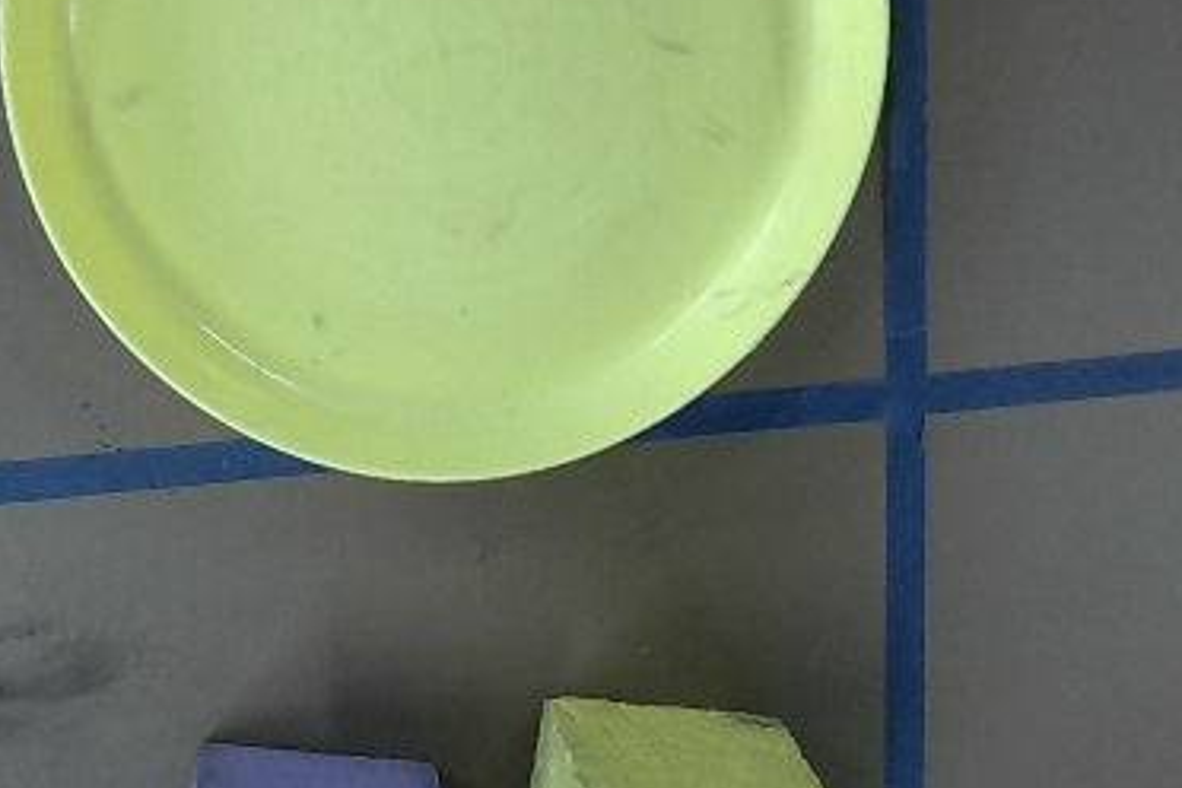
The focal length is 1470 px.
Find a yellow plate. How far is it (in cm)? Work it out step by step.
Position in the image: (446, 27)
Endpoints: (4, 87), (878, 87)
Apparent size = 878 - 4 = 874 px
Real size: about 18.5 cm
Distance from the camera = focal length * real size / apparent size = 1470 * 18.5 / 874 = 31.1 cm
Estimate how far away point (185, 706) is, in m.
0.36
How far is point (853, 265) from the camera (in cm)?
34.1
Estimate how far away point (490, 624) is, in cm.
35.8
